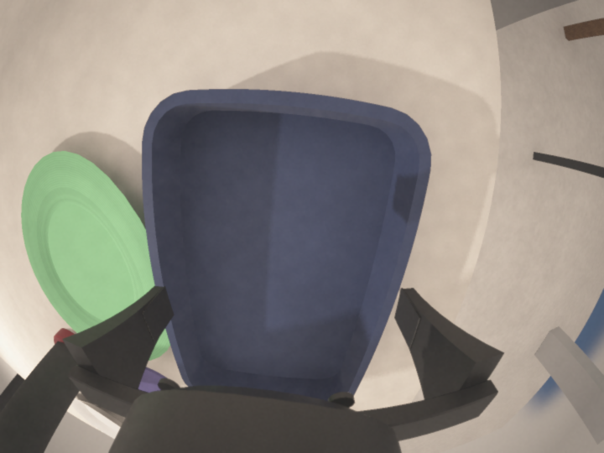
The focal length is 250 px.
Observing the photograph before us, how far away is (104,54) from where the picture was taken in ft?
0.371

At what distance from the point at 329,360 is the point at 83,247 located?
0.253 metres

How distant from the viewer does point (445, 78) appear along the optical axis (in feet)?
0.411

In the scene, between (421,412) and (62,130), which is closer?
(421,412)

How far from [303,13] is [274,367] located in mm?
284

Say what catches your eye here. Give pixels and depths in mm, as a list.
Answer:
- plate (85, 242): 163 mm
- tray (280, 232): 160 mm

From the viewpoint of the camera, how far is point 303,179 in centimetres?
14.8

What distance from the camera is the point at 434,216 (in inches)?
6.25

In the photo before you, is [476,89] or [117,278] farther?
[117,278]

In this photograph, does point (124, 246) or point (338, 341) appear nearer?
point (124, 246)

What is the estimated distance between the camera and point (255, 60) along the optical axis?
12.5cm

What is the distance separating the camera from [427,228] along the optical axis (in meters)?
0.162

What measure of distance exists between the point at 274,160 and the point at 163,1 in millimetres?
154

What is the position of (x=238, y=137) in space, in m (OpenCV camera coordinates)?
(-0.038, -0.054, 0.139)

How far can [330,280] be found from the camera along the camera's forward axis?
17.2 centimetres

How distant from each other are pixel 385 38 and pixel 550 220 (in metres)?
2.007

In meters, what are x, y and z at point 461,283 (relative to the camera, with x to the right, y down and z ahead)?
(0.139, 0.049, 0.179)

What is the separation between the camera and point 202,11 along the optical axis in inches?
4.33
